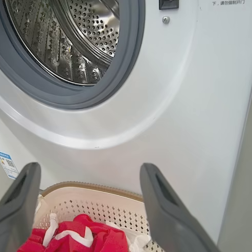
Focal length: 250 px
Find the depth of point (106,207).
Roughly 0.536 m.
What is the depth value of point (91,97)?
Roughly 0.426 m.
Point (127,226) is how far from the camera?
Roughly 0.531 m.
